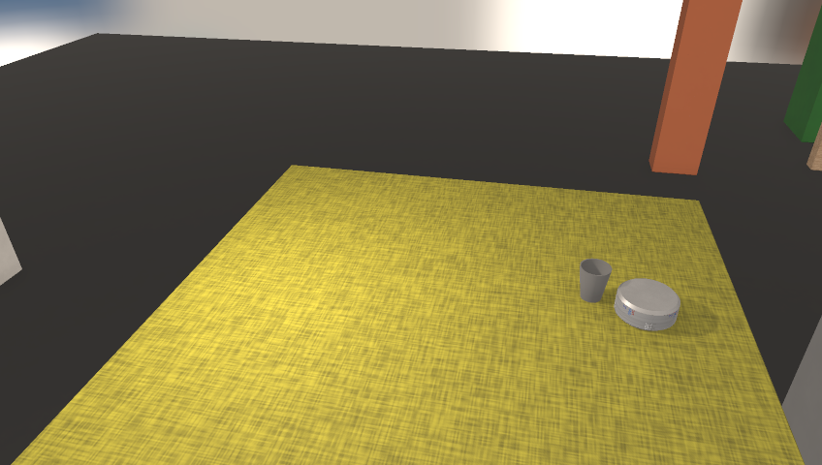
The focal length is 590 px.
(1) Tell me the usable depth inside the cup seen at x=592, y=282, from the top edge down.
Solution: 51 millimeters.
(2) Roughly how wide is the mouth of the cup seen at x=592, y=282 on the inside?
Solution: 42 millimeters.
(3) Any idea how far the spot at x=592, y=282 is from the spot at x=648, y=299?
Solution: 79 millimeters.
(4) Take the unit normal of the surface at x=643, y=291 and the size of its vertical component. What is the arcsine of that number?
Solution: 90 deg.
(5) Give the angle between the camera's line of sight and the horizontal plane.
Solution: 31 deg.
